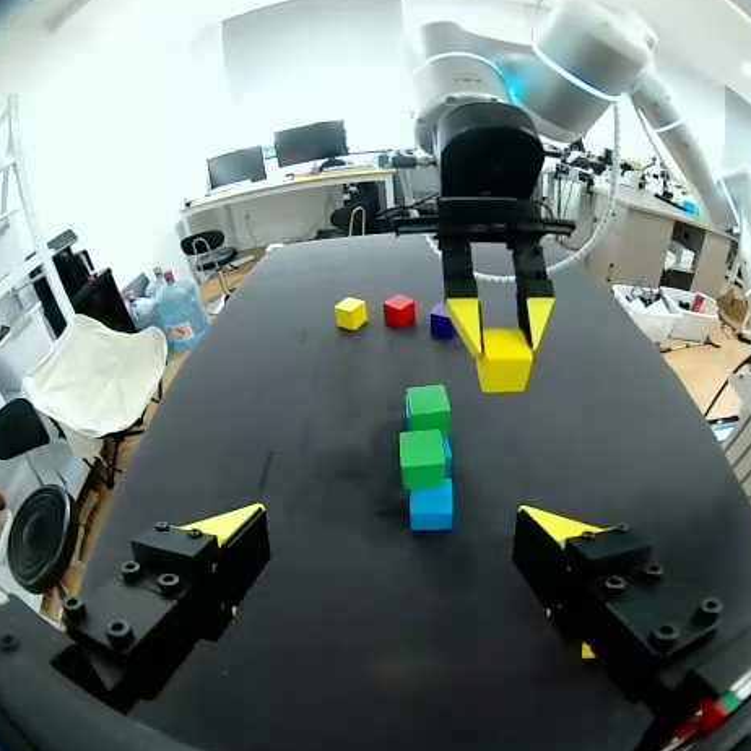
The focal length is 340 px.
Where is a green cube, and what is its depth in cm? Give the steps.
Location: (423, 452)
Opposite edges: (423, 431), (423, 486)
Size in the image = 486 - 431 = 55 px
Physical size ≈ 3.9 cm
Distance = focal length × physical size / size in the image = 340 × 3.9 / 55 = 24.1 cm
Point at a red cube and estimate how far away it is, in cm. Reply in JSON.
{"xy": [400, 309], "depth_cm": 43.0}
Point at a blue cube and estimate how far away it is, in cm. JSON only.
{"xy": [429, 501], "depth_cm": 23.3}
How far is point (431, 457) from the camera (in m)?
0.229
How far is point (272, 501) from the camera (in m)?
0.275
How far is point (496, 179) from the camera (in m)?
0.193
